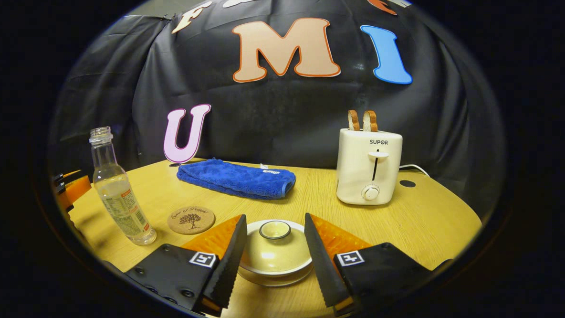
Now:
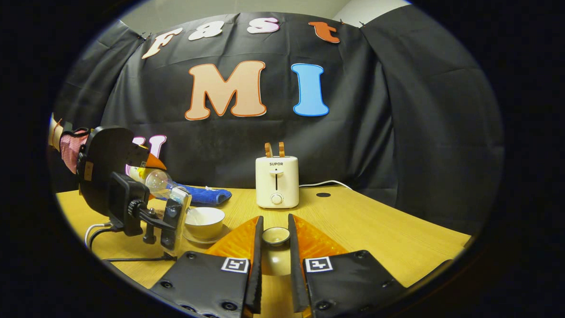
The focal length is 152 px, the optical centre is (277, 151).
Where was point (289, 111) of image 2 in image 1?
[369, 75]
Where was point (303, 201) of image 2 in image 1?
[393, 195]
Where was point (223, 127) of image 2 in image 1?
[285, 90]
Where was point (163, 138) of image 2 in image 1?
[207, 107]
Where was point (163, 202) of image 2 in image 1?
[205, 189]
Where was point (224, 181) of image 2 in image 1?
[283, 157]
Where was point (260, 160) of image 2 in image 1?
[348, 134]
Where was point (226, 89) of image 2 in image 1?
[285, 45]
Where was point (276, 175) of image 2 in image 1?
[377, 159]
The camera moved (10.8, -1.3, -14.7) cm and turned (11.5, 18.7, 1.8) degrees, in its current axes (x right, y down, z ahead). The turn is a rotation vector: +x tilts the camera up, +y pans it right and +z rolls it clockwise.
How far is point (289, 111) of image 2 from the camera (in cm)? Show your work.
Same point in image 1: (369, 75)
Lens distortion: too large to triangulate
Depth by eye: about 72.3 cm
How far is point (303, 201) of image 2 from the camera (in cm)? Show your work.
Same point in image 1: (393, 195)
Lens distortion: too large to triangulate
Depth by eye: about 52.8 cm
